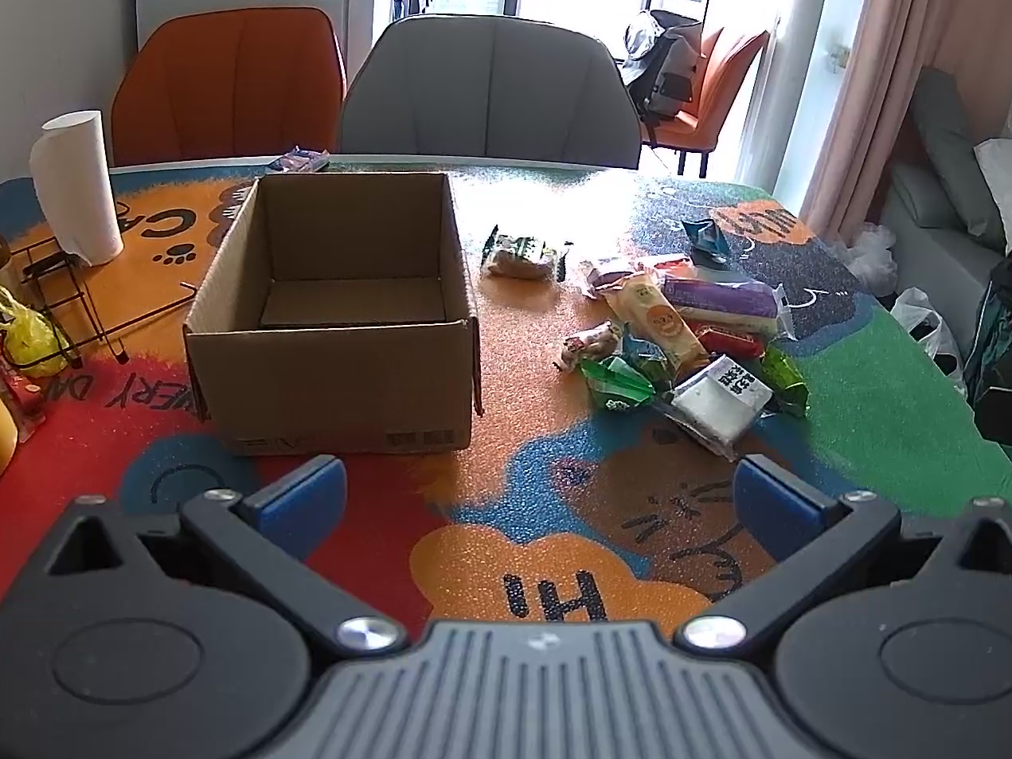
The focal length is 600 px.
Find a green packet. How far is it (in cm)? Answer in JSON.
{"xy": [617, 388], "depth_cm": 37.0}
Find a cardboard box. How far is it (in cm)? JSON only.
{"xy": [330, 330], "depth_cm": 26.9}
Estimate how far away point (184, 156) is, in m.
0.906
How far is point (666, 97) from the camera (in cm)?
199.0
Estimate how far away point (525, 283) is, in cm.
51.0
